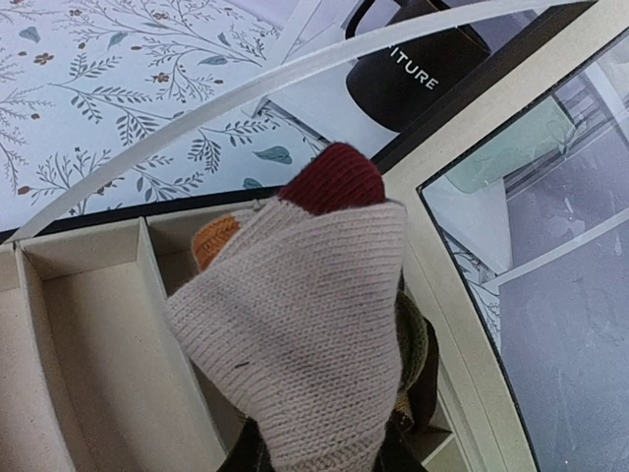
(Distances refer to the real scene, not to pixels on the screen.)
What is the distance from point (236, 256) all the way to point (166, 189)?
14.8 cm

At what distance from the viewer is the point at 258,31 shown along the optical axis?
33.4cm

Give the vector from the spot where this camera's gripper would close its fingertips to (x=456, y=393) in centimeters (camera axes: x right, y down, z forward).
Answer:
(8.2, 4.3, 7.8)

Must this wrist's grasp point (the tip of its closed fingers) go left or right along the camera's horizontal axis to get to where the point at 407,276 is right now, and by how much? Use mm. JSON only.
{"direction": "right", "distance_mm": 53}

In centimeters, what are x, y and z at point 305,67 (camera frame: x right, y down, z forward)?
(-0.3, -4.8, 9.0)

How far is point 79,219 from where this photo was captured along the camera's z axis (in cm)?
11.7

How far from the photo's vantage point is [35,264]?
4.47 inches

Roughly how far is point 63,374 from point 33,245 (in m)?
0.064

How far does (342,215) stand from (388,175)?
14.1 cm

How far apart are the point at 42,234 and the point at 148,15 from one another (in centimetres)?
27.9

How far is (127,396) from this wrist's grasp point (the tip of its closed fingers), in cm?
10.1

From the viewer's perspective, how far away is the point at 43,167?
6.17 inches

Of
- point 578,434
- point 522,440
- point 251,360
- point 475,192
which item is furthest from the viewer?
point 475,192

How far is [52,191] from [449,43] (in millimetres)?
290

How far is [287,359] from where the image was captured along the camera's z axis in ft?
0.205

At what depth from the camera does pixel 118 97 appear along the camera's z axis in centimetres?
20.5

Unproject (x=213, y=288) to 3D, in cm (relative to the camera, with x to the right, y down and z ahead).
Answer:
(-2.2, 1.2, 7.0)

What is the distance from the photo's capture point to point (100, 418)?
118 mm

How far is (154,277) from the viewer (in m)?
0.125

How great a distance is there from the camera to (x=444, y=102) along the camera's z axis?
17.1cm

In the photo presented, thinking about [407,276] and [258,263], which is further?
[407,276]

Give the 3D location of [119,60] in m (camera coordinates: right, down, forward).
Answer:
(-0.163, -0.144, 0.220)

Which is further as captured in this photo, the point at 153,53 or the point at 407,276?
the point at 153,53

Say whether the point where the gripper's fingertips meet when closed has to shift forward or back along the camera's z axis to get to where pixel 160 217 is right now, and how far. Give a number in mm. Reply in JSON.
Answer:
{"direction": "forward", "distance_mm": 44}

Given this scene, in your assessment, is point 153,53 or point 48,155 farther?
point 153,53

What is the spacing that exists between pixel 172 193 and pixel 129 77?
0.117 m

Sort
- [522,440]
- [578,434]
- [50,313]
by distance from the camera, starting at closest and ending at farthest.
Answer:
[50,313] < [522,440] < [578,434]
